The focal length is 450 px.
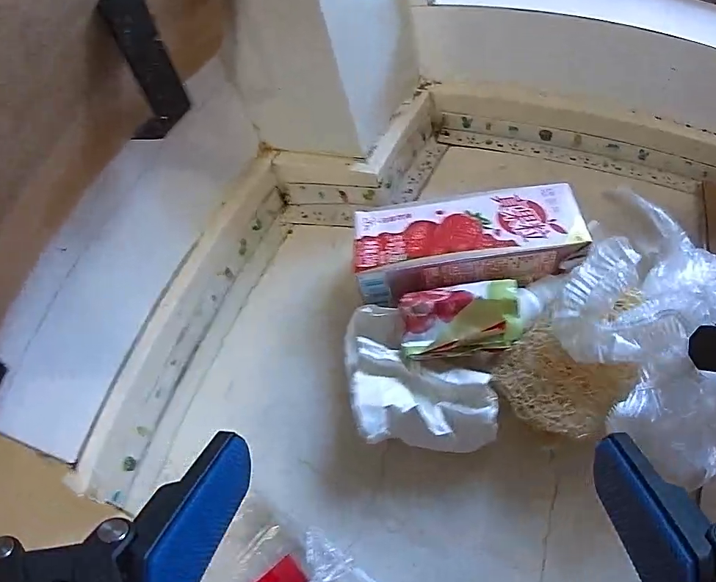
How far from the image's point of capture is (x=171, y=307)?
0.915ft

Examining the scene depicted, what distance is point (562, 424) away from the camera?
18.1 cm

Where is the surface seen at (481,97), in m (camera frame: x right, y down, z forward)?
(0.092, -0.152, 0.322)

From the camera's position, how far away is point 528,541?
18.7cm

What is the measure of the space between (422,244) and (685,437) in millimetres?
174

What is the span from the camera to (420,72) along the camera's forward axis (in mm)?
336

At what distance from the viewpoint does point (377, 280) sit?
0.257 metres

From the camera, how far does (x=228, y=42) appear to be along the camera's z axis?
25.6cm

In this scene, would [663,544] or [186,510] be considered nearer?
[663,544]

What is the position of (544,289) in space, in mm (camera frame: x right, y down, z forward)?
(105, -2, 243)

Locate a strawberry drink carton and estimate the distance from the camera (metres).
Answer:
(466, 238), 0.249 metres

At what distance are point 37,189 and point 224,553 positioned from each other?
8.26 inches

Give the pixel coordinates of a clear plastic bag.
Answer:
(662, 302)

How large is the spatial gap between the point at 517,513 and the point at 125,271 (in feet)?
0.844

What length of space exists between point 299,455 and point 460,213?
0.550ft

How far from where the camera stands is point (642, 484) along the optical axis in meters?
0.077

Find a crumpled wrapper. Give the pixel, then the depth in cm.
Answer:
[459, 319], 22.3 cm

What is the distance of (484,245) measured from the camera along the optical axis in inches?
9.57

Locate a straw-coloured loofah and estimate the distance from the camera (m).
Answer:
(554, 392), 0.187 m

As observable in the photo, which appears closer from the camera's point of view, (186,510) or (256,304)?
(186,510)

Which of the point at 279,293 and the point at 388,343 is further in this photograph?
the point at 279,293
